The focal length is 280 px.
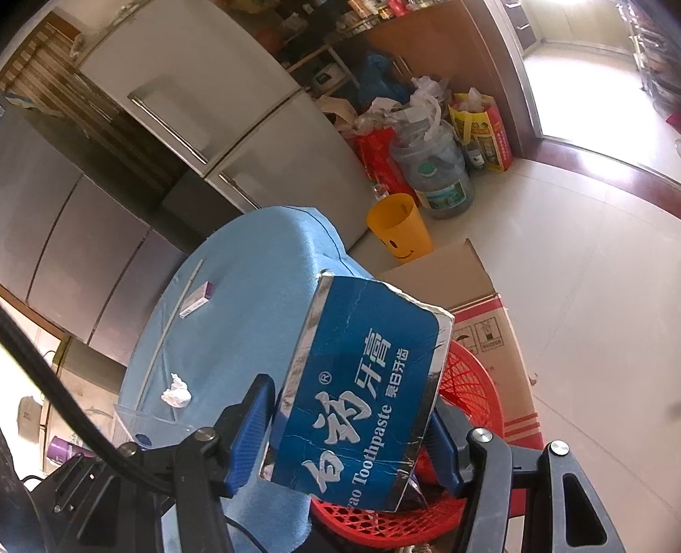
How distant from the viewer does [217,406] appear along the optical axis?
13.07 inches

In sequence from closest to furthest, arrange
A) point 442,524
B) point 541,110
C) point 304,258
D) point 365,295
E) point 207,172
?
point 365,295 → point 442,524 → point 304,258 → point 207,172 → point 541,110

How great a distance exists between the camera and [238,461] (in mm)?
67

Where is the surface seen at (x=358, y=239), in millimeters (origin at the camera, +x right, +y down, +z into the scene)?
(84, -173, 1297)

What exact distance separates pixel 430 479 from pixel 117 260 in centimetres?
104.1

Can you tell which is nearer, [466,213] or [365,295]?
[365,295]

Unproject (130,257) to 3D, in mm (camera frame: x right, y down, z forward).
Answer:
(-718, -83, 772)

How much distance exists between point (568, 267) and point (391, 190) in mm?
783

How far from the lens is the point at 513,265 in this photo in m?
0.813

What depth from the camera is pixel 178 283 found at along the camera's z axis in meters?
0.747

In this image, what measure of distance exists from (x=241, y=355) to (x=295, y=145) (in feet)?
2.812

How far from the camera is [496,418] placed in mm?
193

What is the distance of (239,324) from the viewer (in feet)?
1.340

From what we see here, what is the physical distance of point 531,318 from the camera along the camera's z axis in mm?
690

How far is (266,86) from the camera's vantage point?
825 mm

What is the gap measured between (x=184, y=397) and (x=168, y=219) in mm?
1252

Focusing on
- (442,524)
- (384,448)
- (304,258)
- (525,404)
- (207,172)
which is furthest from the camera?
(207,172)

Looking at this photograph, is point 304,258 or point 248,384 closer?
point 248,384

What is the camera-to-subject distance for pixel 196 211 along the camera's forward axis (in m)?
1.420

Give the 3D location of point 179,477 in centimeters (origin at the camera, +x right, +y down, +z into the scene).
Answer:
(-4.2, 5.1, 5.0)

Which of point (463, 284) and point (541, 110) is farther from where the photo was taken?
point (541, 110)

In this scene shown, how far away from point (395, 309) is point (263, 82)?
1.054 m

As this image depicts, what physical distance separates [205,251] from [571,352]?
41.98 inches
